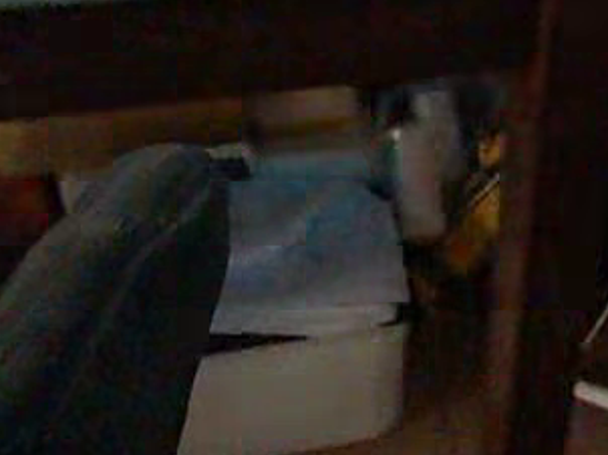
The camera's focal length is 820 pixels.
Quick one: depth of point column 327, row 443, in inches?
40.4 inches
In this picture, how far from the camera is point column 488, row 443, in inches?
30.8 inches
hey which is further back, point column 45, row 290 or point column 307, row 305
Point column 307, row 305
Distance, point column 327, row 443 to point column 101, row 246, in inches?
38.8 inches
